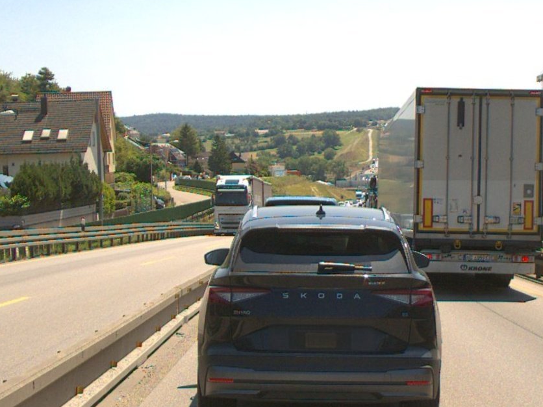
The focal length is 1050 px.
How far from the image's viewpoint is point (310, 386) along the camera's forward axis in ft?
22.6

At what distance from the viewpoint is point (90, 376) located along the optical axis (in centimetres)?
863

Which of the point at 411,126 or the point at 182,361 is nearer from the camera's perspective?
the point at 182,361

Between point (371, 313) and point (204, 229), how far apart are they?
6818 centimetres

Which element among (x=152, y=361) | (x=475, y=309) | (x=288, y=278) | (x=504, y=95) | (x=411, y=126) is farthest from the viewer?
(x=411, y=126)

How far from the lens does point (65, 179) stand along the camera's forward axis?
240 feet

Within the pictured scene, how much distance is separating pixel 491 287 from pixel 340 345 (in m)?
16.8

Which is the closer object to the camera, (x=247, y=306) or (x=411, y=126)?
(x=247, y=306)

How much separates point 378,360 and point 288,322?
2.13 feet

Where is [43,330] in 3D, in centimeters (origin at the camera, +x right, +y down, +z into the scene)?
(-311, 166, 1444)

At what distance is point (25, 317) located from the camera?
16.3 metres

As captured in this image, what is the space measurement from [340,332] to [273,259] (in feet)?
2.13

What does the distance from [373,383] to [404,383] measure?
8.7 inches

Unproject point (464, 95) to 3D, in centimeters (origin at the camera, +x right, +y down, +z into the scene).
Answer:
(380, -203, 2057)

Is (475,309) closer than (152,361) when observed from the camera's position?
No

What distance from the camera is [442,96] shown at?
20434 mm

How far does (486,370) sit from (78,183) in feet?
221

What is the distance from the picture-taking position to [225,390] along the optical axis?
6932 mm

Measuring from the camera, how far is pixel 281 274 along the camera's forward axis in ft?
23.0

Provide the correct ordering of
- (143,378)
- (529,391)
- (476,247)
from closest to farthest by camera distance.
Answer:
(529,391) → (143,378) → (476,247)

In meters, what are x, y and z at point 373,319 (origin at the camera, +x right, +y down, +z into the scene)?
(0.68, 0.73, 6.89)

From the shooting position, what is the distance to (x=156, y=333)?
41.6ft

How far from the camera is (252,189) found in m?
75.0
